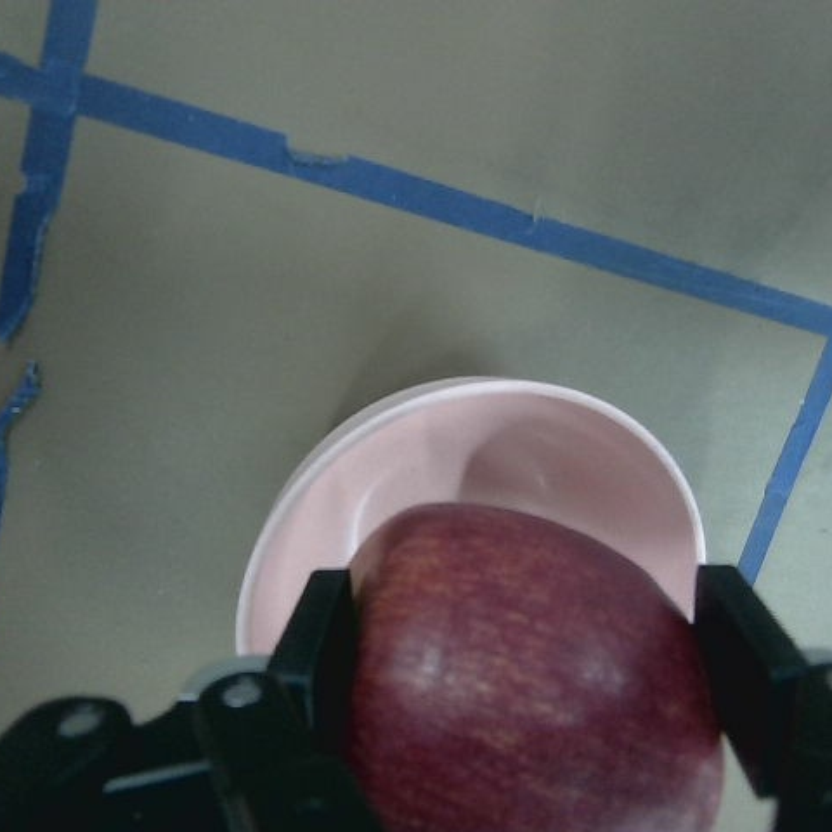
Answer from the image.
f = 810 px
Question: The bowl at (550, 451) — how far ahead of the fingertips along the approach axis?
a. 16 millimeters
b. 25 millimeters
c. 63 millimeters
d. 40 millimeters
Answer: c

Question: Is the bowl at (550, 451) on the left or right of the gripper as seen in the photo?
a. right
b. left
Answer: a

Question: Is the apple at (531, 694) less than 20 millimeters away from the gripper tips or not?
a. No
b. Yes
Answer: a

